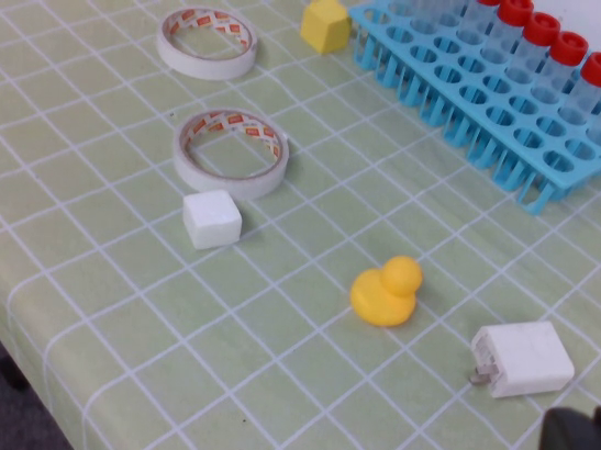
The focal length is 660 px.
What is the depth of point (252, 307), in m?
0.464
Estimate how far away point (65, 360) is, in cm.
41.3
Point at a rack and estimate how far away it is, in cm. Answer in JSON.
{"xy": [490, 144], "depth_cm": 58.8}
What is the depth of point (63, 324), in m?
0.428
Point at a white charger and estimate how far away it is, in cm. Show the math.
Position in the image: (522, 358)
Endpoints: (476, 363), (568, 355)
Size in the image = sqrt((568 - 476)**2 + (363 - 355)**2) = 92 px
True size ~ 6.1 cm
Distance = focal length * true size / size in the image = 660 * 6.1 / 92 = 43.8 cm
